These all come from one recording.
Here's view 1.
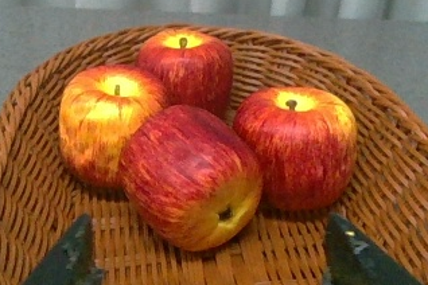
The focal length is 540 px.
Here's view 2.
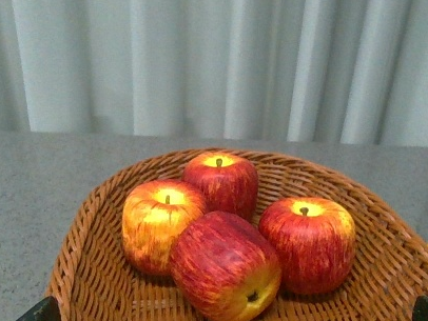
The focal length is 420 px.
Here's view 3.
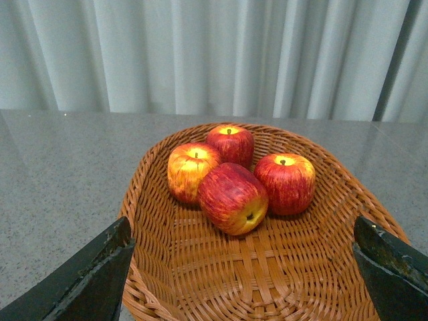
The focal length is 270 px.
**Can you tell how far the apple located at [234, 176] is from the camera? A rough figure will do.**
The camera is 0.27 m from the apple located at [234, 176].

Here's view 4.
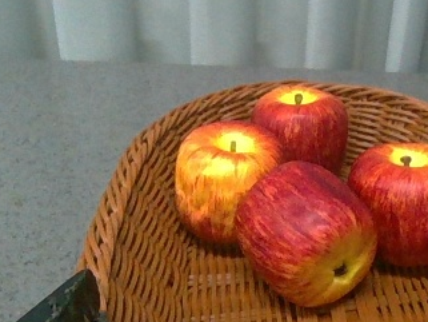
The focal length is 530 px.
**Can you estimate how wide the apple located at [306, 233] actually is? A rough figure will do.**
Looks like 0.07 m.

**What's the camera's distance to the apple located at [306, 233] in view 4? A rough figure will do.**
It's about 0.25 m away.

